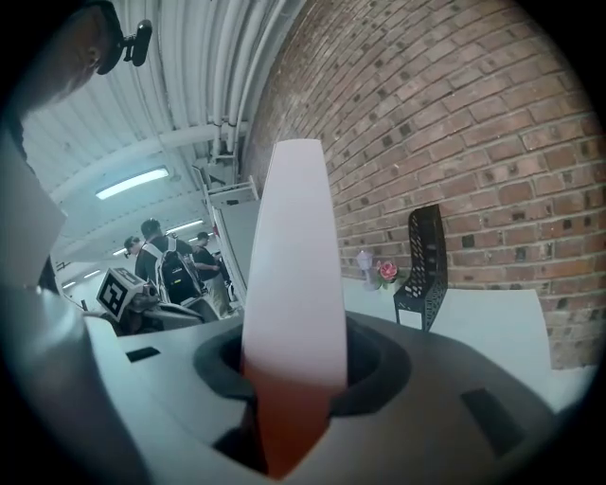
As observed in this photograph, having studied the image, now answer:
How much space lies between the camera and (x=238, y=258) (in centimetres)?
105.9

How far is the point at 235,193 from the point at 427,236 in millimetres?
1843

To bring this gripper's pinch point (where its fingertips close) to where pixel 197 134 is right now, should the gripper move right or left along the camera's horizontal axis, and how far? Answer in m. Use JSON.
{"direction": "left", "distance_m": 1.351}

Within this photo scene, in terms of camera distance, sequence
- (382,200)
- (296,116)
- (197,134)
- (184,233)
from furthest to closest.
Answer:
1. (184,233)
2. (197,134)
3. (296,116)
4. (382,200)

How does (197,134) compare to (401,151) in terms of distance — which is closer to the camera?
(401,151)

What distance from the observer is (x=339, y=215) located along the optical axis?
76.9 cm

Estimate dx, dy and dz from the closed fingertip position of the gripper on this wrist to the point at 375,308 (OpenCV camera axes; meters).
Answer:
(0.285, 0.207, 0.376)

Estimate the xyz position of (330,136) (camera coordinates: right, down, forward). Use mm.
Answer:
(144, -526, 626)

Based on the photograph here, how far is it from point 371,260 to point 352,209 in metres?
0.265

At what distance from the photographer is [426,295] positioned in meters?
0.261

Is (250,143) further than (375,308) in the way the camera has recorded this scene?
Yes

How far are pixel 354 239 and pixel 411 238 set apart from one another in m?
0.351

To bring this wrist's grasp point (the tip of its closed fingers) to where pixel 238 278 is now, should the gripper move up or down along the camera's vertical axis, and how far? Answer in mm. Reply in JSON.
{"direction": "down", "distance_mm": 251}

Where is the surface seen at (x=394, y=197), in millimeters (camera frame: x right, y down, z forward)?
(354, -166, 485)

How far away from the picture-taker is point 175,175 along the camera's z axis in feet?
6.382

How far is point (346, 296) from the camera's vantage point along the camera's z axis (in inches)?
26.12

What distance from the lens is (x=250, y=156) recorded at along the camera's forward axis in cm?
175.0

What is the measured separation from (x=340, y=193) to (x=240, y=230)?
0.795 m

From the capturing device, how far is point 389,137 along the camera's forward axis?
1.346 ft

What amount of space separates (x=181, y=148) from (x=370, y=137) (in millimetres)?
2551

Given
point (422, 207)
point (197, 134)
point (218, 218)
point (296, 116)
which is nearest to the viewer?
point (422, 207)

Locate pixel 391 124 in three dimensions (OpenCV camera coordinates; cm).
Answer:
(32.0, -41.8, 38.1)

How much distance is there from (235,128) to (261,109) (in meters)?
0.408

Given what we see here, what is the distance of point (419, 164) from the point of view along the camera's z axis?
36.2 cm

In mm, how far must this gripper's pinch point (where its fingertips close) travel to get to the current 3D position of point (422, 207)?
523

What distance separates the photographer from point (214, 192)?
1.590m

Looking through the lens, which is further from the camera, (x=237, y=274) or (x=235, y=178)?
(x=235, y=178)
